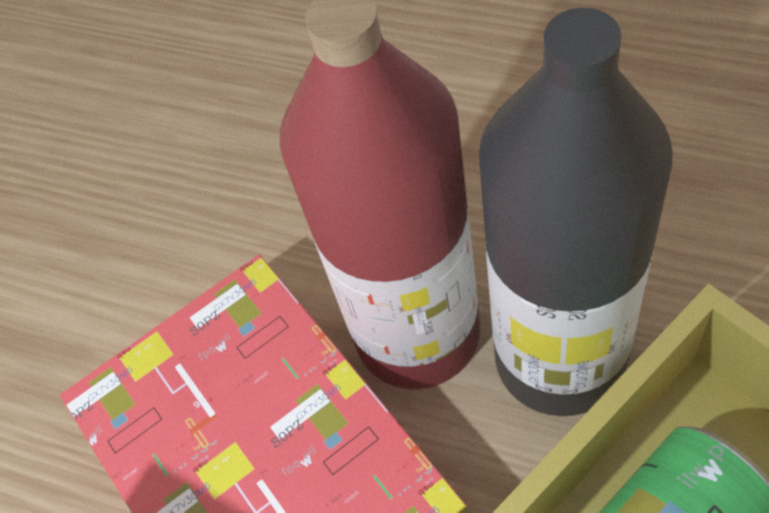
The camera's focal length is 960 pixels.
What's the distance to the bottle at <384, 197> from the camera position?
0.445 metres
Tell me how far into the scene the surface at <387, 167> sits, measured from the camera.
0.437 metres
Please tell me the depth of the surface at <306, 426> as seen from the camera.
0.581 metres
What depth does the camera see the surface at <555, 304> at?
0.487 metres
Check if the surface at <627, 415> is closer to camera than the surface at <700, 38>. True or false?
True
